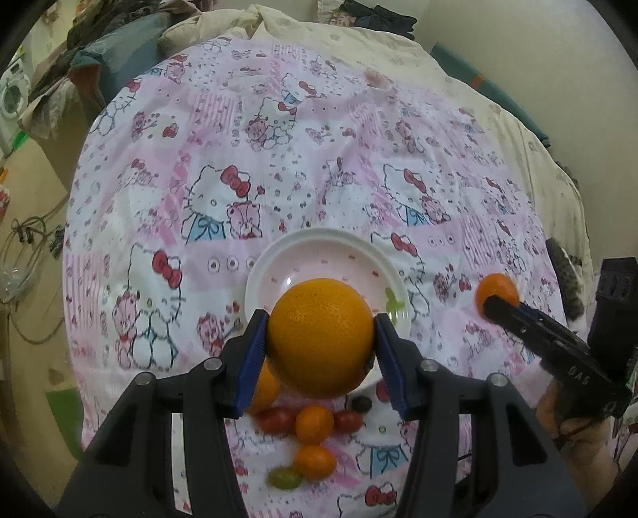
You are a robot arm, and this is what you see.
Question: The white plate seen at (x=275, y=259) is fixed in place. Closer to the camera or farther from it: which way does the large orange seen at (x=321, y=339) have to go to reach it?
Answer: farther

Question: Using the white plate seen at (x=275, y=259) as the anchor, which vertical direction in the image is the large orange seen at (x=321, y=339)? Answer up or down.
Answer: down

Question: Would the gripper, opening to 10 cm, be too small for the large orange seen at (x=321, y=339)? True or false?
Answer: false

